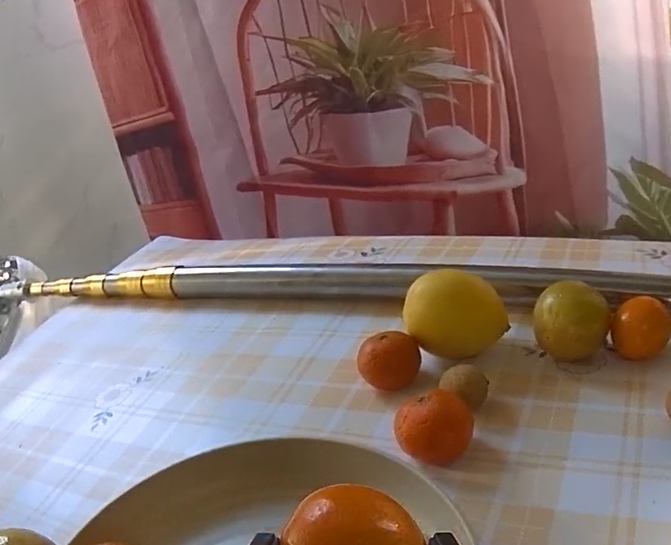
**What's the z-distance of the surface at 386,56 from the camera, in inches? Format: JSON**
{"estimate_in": 32.7}

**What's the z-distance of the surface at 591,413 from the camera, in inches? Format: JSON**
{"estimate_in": 12.1}

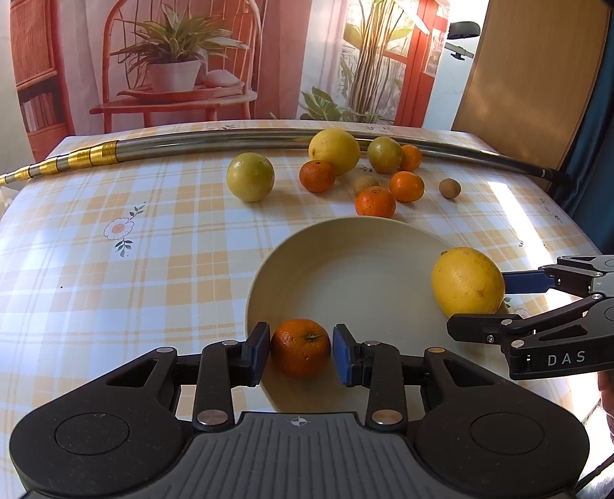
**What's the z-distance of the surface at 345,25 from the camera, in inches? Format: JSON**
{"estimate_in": 23.2}

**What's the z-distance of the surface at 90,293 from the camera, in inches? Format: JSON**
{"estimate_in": 7.2}

